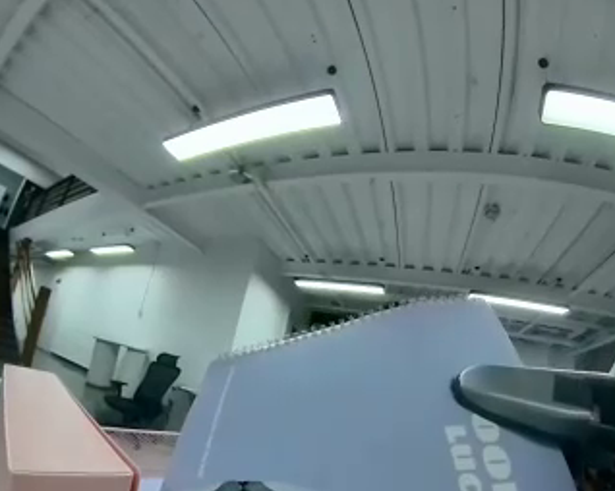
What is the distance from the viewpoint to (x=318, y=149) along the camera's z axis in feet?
7.980

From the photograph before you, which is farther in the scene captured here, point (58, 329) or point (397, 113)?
point (58, 329)

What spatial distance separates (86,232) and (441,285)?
18.239 ft

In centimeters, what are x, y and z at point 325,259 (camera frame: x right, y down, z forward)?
(26.1, 19.7, 423.4)

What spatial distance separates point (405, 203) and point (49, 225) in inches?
217.01

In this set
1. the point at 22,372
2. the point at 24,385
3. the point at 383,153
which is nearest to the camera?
the point at 24,385

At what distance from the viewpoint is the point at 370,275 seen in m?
3.986

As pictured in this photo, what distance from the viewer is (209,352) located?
10.924ft

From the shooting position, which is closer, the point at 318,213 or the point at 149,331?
the point at 318,213

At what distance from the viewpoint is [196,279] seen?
392.8cm

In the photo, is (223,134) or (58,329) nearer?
(223,134)

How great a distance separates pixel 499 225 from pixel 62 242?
6.541 m

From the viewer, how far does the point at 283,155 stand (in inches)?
100.44

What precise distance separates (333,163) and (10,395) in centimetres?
244.9

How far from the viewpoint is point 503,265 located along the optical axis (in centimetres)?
326.7

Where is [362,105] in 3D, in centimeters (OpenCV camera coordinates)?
(37.6, -92.8, 199.8)

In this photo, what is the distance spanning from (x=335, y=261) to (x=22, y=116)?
3.969 meters

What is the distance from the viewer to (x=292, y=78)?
6.194 feet

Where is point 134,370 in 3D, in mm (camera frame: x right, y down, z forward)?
(-2302, 1580, 3184)

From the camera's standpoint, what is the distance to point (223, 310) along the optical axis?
11.762 ft

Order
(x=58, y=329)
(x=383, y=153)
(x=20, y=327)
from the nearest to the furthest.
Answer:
(x=383, y=153), (x=20, y=327), (x=58, y=329)

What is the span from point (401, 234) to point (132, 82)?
2852 mm

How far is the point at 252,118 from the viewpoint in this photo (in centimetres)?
168.9
